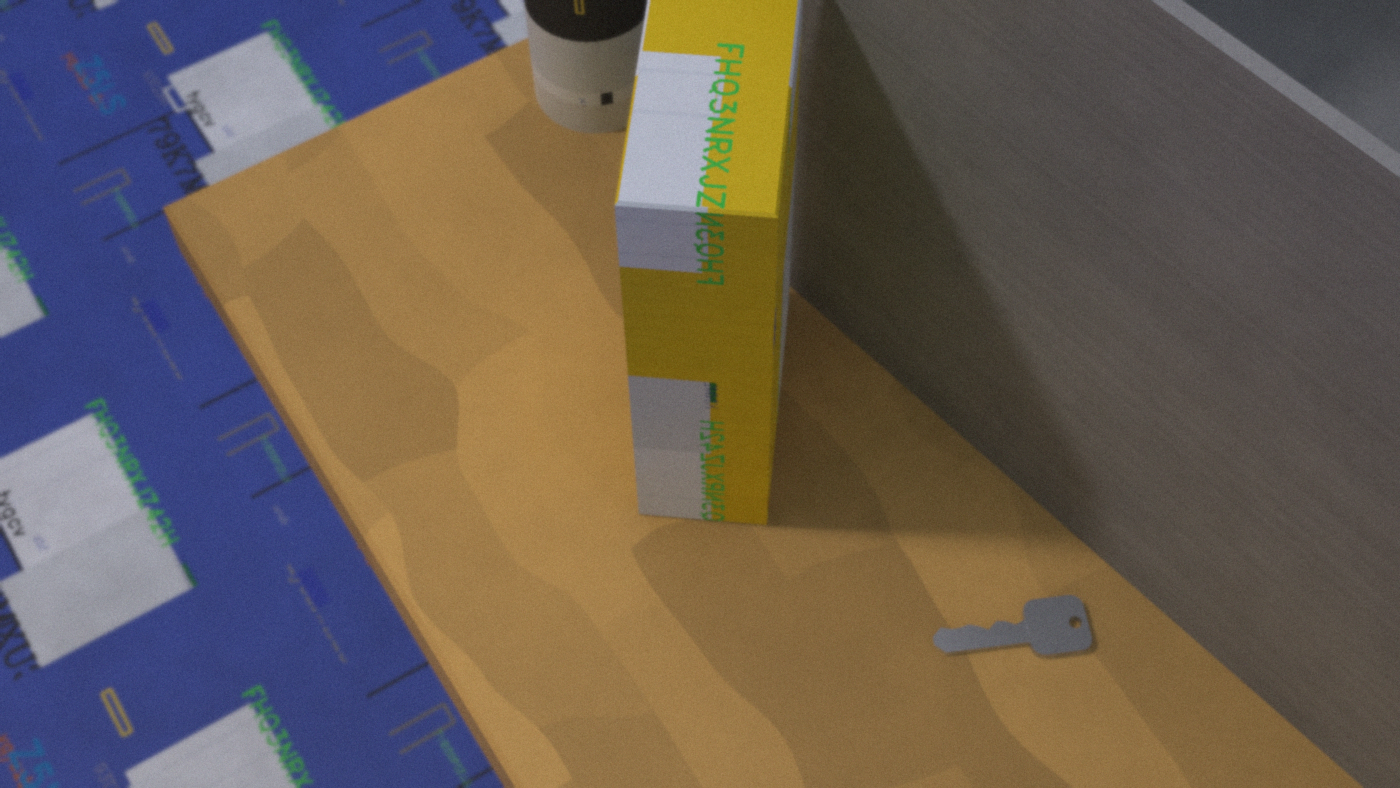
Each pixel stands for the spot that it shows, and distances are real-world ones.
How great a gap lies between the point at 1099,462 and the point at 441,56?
3.681 feet

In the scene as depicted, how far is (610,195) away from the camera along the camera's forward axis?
68.1cm

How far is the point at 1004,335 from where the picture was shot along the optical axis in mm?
568

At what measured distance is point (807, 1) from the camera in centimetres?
54.2

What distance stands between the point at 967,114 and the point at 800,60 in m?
0.069

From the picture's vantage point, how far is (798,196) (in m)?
0.616

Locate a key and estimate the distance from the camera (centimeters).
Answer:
[1032, 631], 58.8 centimeters

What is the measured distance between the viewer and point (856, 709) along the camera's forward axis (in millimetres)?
579

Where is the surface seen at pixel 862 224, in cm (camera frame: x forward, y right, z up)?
(59.5, 4.9, 5.1)

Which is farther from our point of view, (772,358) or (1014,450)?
(1014,450)

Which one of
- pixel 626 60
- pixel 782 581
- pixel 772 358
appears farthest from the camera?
pixel 626 60

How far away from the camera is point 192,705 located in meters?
1.300

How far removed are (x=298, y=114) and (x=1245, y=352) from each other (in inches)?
47.21

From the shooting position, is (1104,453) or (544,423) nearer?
(1104,453)

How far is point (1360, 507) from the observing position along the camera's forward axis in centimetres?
48.4

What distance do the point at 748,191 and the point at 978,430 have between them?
16.7 centimetres

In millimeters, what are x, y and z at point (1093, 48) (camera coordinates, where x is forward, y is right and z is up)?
(457, 92, 81)

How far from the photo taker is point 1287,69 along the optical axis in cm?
70.5
